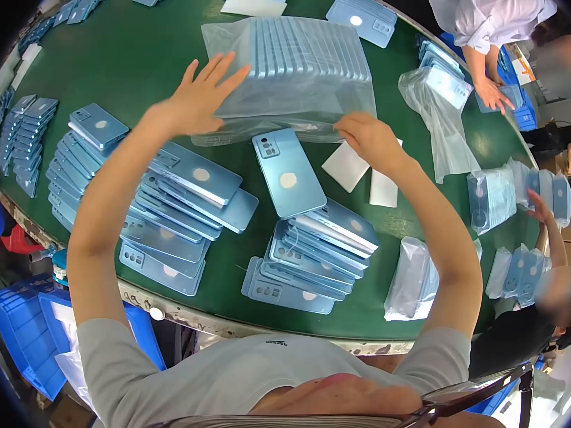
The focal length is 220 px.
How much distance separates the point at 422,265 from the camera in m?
0.369

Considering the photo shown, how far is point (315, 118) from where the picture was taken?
39.3cm

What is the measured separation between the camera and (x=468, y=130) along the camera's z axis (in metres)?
0.481

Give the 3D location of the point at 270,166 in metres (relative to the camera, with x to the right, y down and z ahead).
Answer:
(-0.024, -0.076, 0.347)

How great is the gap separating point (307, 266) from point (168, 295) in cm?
27.1

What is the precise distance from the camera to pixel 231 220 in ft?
1.077

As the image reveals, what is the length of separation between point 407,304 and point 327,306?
0.178m

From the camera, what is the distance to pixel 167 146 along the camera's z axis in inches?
12.93

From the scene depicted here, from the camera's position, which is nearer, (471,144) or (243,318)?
(243,318)

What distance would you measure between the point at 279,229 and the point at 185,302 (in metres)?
0.230

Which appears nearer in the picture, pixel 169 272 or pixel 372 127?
pixel 372 127

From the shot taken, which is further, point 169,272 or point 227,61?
point 169,272

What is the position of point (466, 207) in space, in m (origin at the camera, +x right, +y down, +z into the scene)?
(0.537, -0.023, 0.492)

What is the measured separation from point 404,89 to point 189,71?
48.7cm

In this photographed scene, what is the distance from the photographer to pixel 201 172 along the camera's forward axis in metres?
0.326

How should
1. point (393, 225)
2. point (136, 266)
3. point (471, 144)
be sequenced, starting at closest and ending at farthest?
point (136, 266)
point (393, 225)
point (471, 144)

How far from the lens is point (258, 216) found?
38.0 cm

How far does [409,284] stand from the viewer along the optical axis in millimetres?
395

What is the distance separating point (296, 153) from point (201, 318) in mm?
351

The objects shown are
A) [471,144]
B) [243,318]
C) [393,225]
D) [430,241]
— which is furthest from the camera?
[471,144]

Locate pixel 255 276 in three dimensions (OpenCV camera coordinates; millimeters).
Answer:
(-53, 108, 366)

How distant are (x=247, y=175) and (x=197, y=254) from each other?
0.516ft

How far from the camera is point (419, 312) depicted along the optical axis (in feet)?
1.198
